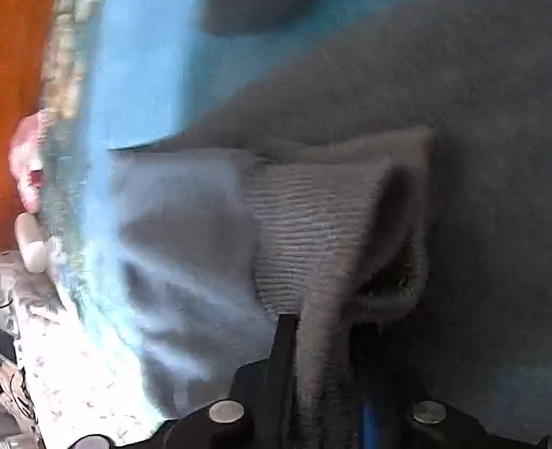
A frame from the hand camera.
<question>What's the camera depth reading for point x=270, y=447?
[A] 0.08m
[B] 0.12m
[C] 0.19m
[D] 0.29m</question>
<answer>[A]</answer>
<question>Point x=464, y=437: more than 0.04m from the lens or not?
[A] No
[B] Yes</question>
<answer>[B]</answer>
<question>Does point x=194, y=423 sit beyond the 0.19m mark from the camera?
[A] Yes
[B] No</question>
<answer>[B]</answer>
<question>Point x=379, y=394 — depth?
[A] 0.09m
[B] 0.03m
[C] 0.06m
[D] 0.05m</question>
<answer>[A]</answer>
